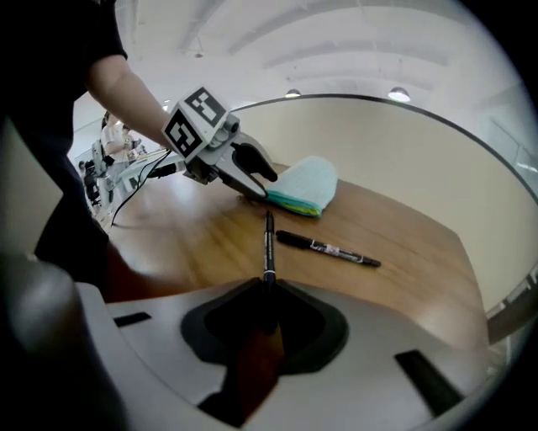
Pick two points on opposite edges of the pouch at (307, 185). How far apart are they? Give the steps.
True size ≈ 12.4 cm
Opposite edges: (282, 173), (333, 197)
Apparent size = √((333 - 282)² + (197 - 173)²) = 56 px
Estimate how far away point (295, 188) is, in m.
0.236
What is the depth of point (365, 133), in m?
0.270
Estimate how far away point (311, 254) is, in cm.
14.8
